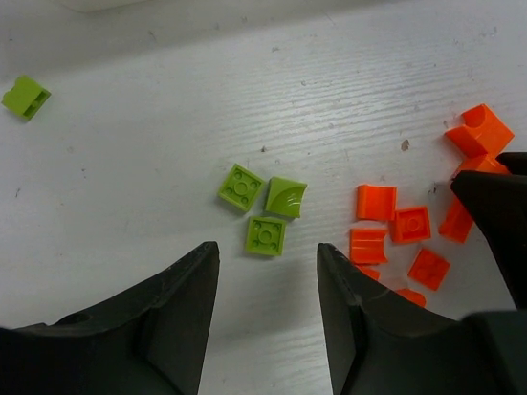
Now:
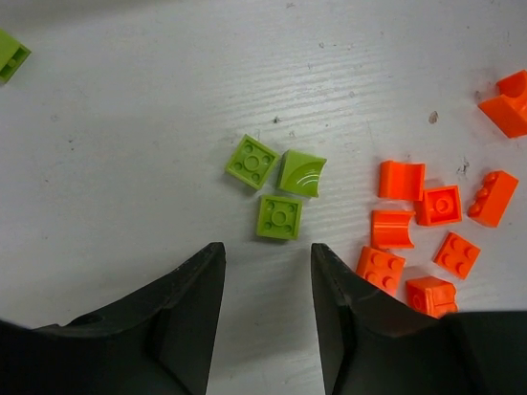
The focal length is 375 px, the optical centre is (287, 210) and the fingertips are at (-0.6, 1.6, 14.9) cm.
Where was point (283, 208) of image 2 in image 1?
[268, 227]
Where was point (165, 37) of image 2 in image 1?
[167, 79]
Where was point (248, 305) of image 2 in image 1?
[238, 315]
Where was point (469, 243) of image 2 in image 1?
[439, 258]
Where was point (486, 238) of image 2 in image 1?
[455, 253]
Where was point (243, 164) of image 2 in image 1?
[233, 189]
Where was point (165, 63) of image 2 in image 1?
[167, 101]
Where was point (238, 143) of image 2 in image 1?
[229, 171]
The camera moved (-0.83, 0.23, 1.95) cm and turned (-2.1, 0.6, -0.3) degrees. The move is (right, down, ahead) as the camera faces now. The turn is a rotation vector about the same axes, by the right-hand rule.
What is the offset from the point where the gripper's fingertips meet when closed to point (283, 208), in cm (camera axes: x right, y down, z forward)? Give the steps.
In image 1: (268, 227)
Lens distortion: small
With the camera's turn undone = (268, 227) rotated by (2.1, -0.6, 0.3) degrees = (264, 213)
Parallax in x = 264 − 283 = -19 px
Pixels from centre = 264 − 287 = -23 px
Depth = (focal length × move right − pixels from centre × move ahead) / parallax = (375 × (-0.83) − (-23) × 1.95) / (-19) = (-311.25 − (-44.85)) / (-19) = -266.4 / (-19) = 14.0 cm
Right of the camera = (x − centre x) × depth / focal length = (283 − 287) × 14.0 / 375 = -0.1 cm
Down from the camera = (y − centre y) × depth / focal length = (208 − 210) × 14.0 / 375 = -0.1 cm
Offset = (right, down, depth) − fingertips = (-0.1, -0.1, 14.0) − (-0.6, 1.6, 14.9) = (0.5, -1.7, -0.9) cm
If I closed now, would that point be between the fingertips? maybe
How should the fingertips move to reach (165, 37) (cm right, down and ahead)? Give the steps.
In image 1: (167, 79)
Lens distortion: small
With the camera's turn undone = (167, 79) rotated by (2.1, -0.6, 0.3) degrees = (162, 62)
Parallax in y = 62 − 37 = 25 px
Pixels from centre = 62 − 210 = -148 px
Depth = (focal length × move down − pixels from centre × move ahead) / parallax = (375 × 0.23 − (-148) × 1.95) / 25 = (86.25 − (-288.6)) / 25 = 374.85 / 25 = 15.0 cm
Right of the camera = (x − centre x) × depth / focal length = (165 − 287) × 15.0 / 375 = -4.9 cm
Down from the camera = (y − centre y) × depth / focal length = (37 − 210) × 15.0 / 375 = -6.9 cm
Offset = (right, down, depth) − fingertips = (-4.9, -6.9, 15.0) − (-0.6, 1.6, 14.9) = (-4.3, -8.5, 0.1) cm
If I closed now, would that point be between the fingertips? no
